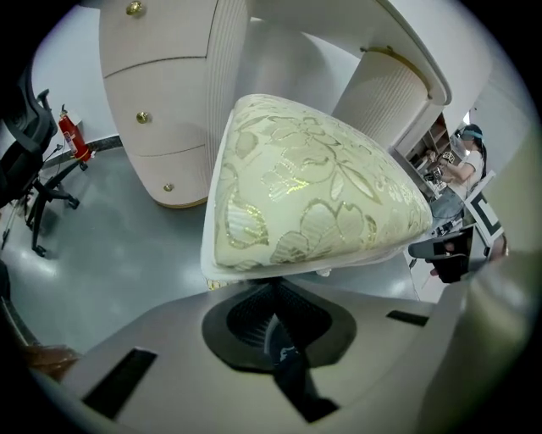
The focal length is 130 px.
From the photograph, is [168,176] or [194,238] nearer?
[168,176]

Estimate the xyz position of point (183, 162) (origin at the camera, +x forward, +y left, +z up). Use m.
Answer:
(0.283, 0.232, 0.141)

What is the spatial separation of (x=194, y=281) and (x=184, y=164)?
0.349m

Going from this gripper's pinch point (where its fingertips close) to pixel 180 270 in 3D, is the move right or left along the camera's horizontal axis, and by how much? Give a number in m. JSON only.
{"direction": "left", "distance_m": 0.302}

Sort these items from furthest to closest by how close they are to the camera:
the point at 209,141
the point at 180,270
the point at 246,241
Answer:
1. the point at 180,270
2. the point at 209,141
3. the point at 246,241

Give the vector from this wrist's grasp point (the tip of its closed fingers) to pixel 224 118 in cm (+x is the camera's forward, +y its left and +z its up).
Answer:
(16.3, 12.9, 30.7)

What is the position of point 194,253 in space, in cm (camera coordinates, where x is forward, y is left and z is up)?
(38.8, 26.2, -12.6)

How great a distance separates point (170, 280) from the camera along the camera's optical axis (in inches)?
12.49

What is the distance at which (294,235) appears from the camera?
78 mm

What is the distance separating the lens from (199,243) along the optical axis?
0.405 m

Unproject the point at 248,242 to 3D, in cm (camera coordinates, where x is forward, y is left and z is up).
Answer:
(7.7, 1.4, -1.6)

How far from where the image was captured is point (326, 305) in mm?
62

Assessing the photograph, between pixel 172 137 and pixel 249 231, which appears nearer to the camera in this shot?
pixel 249 231

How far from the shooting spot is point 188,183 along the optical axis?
0.347 metres

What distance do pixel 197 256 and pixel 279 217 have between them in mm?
422

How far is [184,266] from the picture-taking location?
356mm

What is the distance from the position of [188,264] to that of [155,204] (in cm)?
28.8

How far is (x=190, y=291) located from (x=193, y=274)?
5.4 centimetres

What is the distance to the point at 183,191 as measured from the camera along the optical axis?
1.198ft

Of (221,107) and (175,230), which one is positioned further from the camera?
(175,230)

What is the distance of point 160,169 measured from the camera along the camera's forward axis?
27.0 cm

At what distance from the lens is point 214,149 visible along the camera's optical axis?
0.312m

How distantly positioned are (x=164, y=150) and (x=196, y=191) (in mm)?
176

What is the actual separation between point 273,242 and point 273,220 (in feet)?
0.043

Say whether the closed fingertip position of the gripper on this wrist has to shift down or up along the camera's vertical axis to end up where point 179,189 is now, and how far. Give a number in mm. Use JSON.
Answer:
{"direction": "up", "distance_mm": 138}

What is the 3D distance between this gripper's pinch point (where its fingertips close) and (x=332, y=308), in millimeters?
58

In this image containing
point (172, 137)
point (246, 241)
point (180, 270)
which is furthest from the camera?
point (180, 270)
